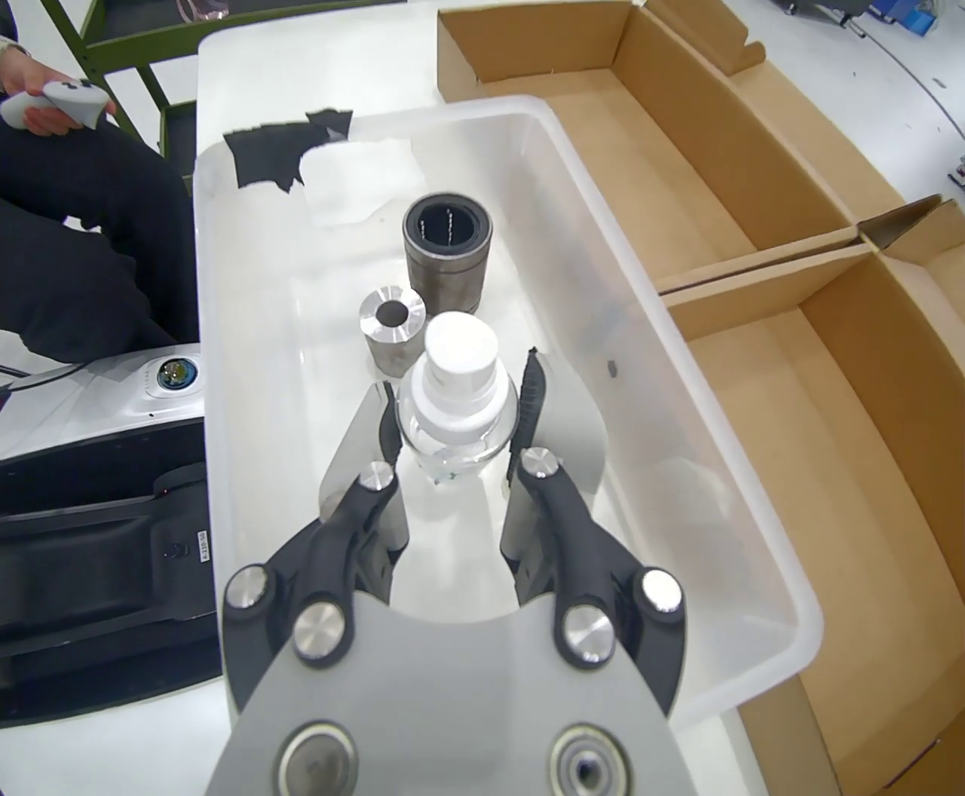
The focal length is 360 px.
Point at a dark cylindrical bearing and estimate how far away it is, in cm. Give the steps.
Position in the image: (447, 231)
Endpoints: (406, 256), (489, 250)
Size in the image = √((489 - 406)² + (256 - 250)²) = 83 px
True size ≈ 4.7 cm
Depth = focal length · true size / size in the image = 360 · 4.7 / 83 = 20.4 cm
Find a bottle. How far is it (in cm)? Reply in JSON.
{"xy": [457, 407], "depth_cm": 9.8}
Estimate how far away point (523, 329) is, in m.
0.259
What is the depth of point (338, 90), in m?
0.349
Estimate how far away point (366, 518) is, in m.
0.078
